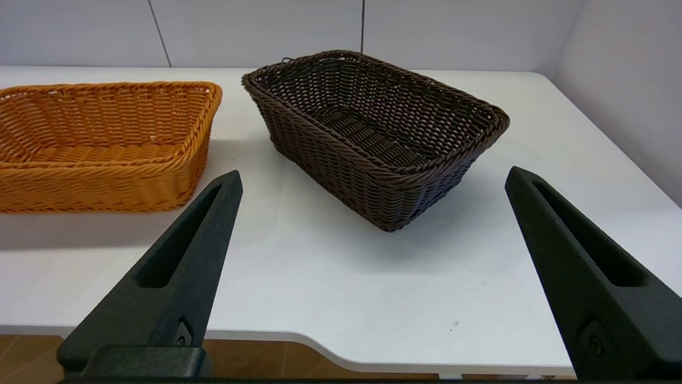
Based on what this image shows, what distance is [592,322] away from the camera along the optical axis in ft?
0.256

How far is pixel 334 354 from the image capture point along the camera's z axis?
246 millimetres

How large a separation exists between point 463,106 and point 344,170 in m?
0.161

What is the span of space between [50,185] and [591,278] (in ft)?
1.351

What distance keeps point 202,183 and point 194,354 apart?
373 millimetres

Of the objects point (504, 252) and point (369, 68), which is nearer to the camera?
point (504, 252)

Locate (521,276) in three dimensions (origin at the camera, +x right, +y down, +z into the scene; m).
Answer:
(0.157, 0.072, 0.298)

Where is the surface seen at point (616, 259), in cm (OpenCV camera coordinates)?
(6.7, 1.6, 8.3)

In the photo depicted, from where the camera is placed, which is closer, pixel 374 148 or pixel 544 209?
pixel 544 209

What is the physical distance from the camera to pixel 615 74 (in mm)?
523

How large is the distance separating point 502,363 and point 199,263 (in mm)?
234

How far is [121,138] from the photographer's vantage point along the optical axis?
45.9 centimetres

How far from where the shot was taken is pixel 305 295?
0.935 ft

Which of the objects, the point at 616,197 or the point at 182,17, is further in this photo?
the point at 182,17

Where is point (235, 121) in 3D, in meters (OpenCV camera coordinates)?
(-0.164, -0.112, 0.529)

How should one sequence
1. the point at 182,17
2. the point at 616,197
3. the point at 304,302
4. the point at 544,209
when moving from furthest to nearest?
the point at 182,17 > the point at 616,197 > the point at 304,302 > the point at 544,209

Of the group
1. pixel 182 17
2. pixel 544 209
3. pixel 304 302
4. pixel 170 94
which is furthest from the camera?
pixel 182 17

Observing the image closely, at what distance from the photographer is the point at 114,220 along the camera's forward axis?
35.9 centimetres

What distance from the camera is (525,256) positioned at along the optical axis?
0.317 meters

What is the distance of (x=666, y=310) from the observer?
0.226ft

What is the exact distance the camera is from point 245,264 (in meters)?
0.311

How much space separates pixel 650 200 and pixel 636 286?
410mm

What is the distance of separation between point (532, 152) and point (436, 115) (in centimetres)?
15.6
